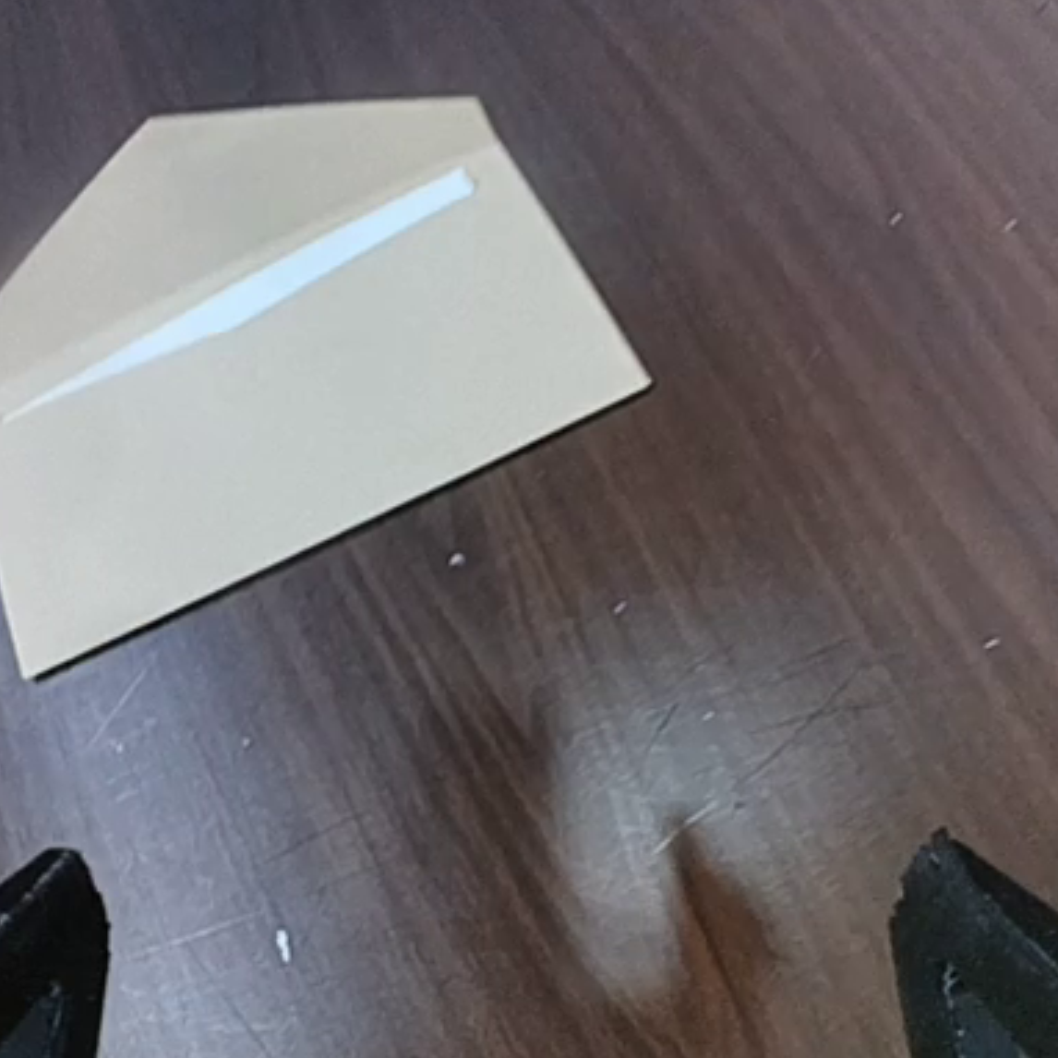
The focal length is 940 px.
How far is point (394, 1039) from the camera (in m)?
0.22
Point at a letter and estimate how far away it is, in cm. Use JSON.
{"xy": [253, 300], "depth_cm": 31.4}
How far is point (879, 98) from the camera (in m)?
0.33
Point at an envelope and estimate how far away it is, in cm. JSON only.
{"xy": [336, 436], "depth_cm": 29.1}
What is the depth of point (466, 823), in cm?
24.2
